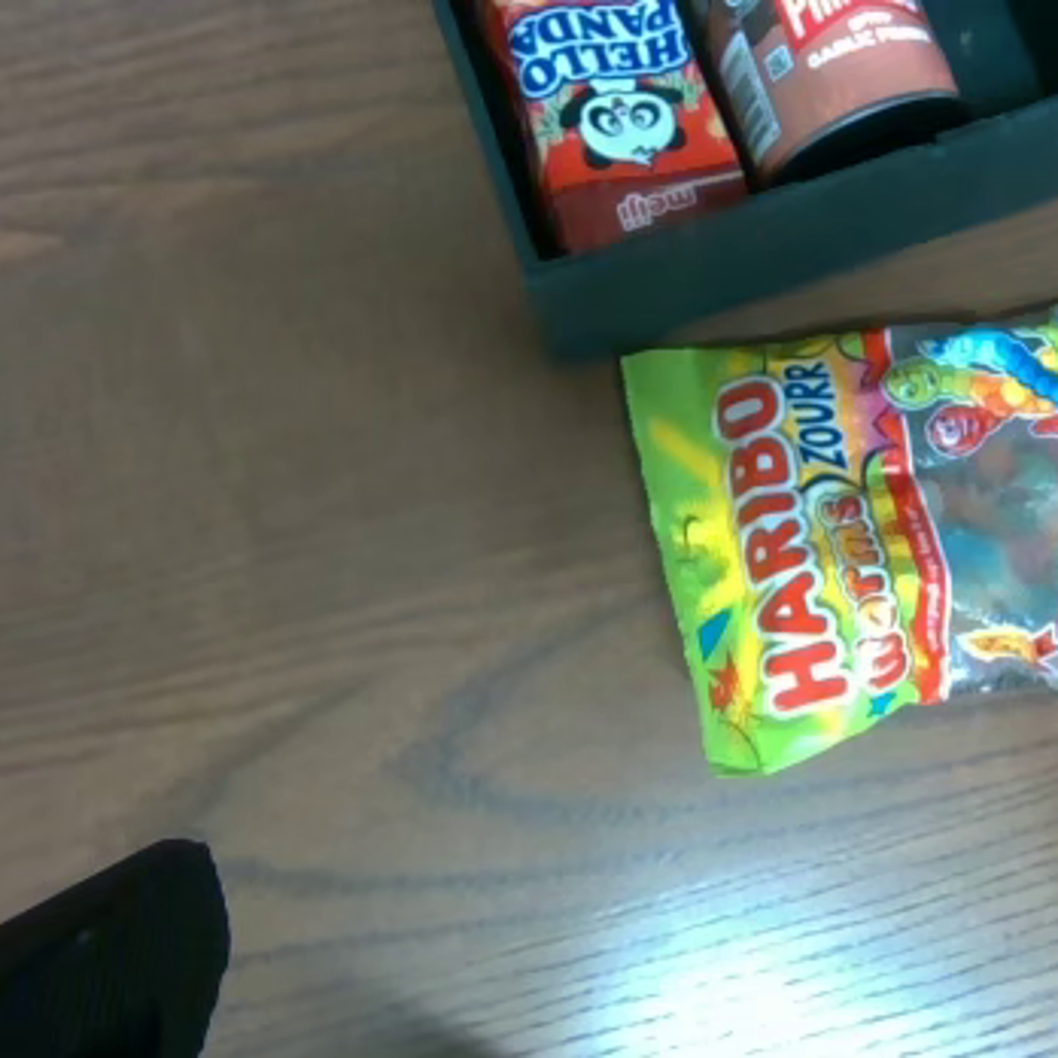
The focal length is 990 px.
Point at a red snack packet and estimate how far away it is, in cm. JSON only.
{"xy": [636, 162], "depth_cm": 29.5}
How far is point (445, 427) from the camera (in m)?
0.340
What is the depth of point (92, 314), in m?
0.346
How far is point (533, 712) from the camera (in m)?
0.328
